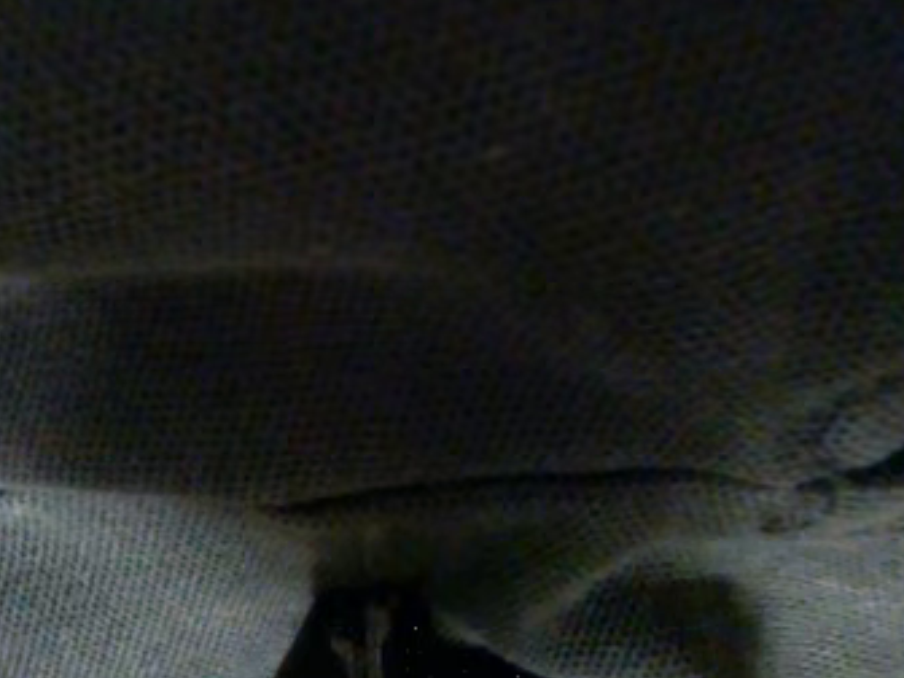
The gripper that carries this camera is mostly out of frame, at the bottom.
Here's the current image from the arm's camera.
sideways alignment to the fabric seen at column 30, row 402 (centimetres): 3.0 left
